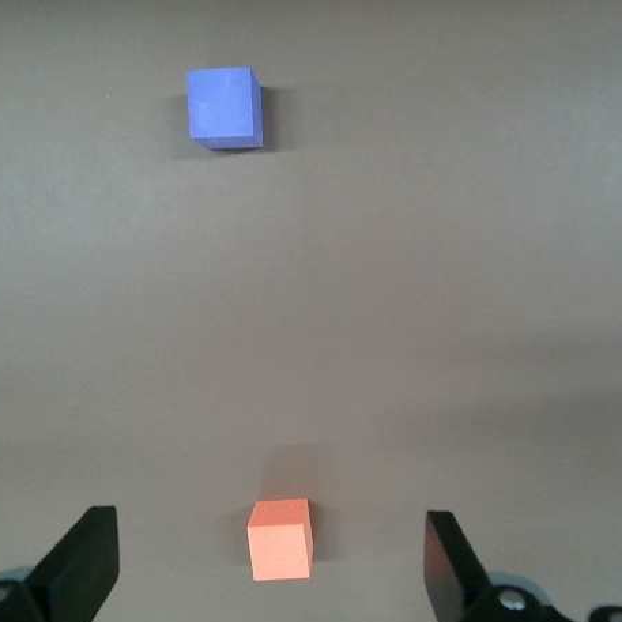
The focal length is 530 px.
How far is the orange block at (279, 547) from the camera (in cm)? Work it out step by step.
Actual size ≈ 8.5 cm
Edges: (279, 498), (279, 580)
Size in the image = 580 - 498 = 82 px
Distance = focal length · actual size / size in the image = 530 · 8.5 / 82 = 54.9 cm
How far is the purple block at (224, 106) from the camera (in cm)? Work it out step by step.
Actual size ≈ 7.4 cm
Edges: (223, 69), (226, 150)
Size in the image = √((226 - 223)² + (150 - 69)²) = 81 px
Distance = focal length · actual size / size in the image = 530 · 7.4 / 81 = 48.4 cm
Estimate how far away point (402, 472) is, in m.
0.596
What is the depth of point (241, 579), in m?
0.631
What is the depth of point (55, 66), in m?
0.537
